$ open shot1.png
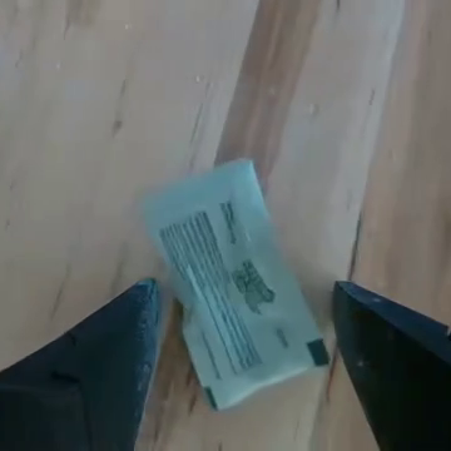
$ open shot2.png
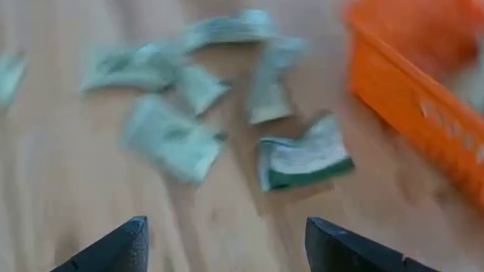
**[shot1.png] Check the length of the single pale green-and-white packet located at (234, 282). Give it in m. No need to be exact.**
0.06

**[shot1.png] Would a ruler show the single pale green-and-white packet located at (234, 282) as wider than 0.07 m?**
no

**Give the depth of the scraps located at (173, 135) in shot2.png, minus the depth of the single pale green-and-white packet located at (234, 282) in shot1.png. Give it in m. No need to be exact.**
0.09

